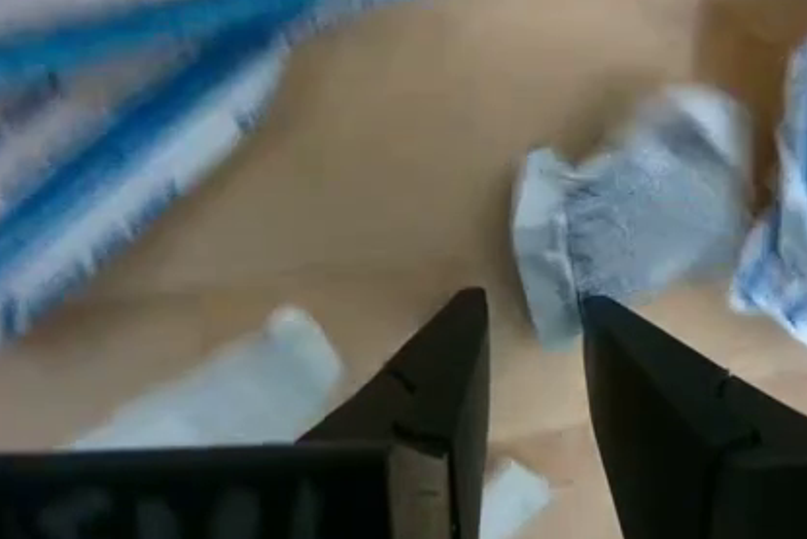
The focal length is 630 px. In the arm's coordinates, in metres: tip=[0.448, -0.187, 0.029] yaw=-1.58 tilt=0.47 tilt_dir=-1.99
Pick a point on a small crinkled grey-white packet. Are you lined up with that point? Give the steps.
Small crinkled grey-white packet: pixel (636, 215)
Where the gripper would land: (538, 313)
Gap right in the picture ≈ 0.018 m
Gap up in the picture ≈ 0.016 m
Picture right, in the arm's axes = (cos(yaw), sin(yaw)) = (cos(-1.58), sin(-1.58)) = (-0.009, -1.000)
Picture up, in the arm's axes = (-sin(yaw), cos(yaw)) = (1.000, -0.009)
Move = gap right × picture right + gap up × picture up = 0.018 × (-0.009, -1.000) + 0.016 × (1.000, -0.009) = (0.016, -0.018) m
New position = tip + move = (0.448, -0.187) + (0.016, -0.018) = (0.464, -0.205) m
Distance to move = √(0.016² + (-0.018)²) = 0.024 m
Lined up (within 0.02 m)? 0.024 ≥ 0.02, so no
